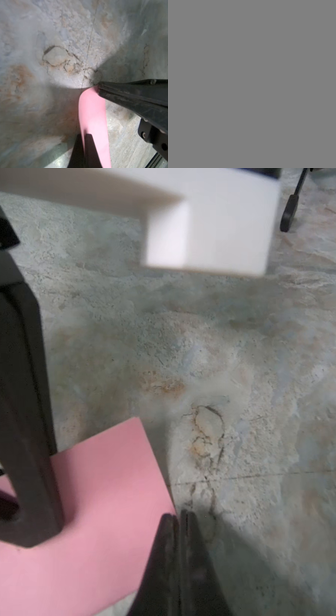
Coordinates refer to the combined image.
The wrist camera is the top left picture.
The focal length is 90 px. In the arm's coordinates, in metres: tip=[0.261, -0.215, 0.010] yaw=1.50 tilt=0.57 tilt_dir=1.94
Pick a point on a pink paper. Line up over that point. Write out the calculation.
Pink paper: pixel (92, 113)
Spot straight below the gripper: (82, 135)
Gap right in the image ≈ 0.012 m
Gap up in the image ≈ 0.021 m
Image right, in the arm's axes = (cos(yaw), sin(yaw)) = (cos(1.50), sin(1.50)) = (0.071, 0.997)
Image up, in the arm's axes = (-sin(yaw), cos(yaw)) = (-0.997, 0.071)
Move = gap right × image right + gap up × image up = 0.012 × (0.071, 0.997) + 0.021 × (-0.997, 0.071) = (-0.020, 0.013) m
New position = tip + move = (0.261, -0.215) + (-0.020, 0.013) = (0.241, -0.202) m
Distance to move = √((-0.020)² + 0.013²) = 0.024 m
Lined up before moving (within 0.02 m)? 0.024 ≥ 0.02, so no
